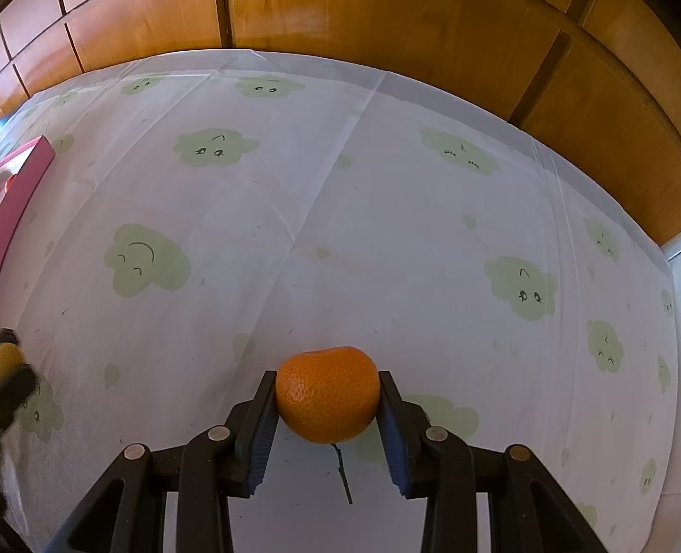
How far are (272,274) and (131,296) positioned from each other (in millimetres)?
82

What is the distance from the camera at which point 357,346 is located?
5.23 inches

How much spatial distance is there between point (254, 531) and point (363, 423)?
78 mm

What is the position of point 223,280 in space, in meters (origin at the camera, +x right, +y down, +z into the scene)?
(-0.059, 0.001, 0.138)

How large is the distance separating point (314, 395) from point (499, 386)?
0.351 feet

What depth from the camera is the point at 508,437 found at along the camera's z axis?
0.395 feet

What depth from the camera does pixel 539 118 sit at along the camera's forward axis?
24.5 centimetres

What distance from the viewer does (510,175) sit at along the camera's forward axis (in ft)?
0.68

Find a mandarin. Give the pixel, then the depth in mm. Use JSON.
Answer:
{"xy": [328, 394], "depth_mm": 90}

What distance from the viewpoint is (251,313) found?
0.13 m

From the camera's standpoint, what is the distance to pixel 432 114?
8.84 inches

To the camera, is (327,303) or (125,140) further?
(125,140)

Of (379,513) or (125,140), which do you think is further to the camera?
(125,140)

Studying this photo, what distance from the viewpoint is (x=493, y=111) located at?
0.884 ft

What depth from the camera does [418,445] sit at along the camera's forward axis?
0.07 m

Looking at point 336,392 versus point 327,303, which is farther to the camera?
point 327,303

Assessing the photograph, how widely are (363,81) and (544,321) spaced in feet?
0.84

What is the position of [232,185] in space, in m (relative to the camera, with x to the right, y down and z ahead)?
(-0.066, -0.057, 0.164)
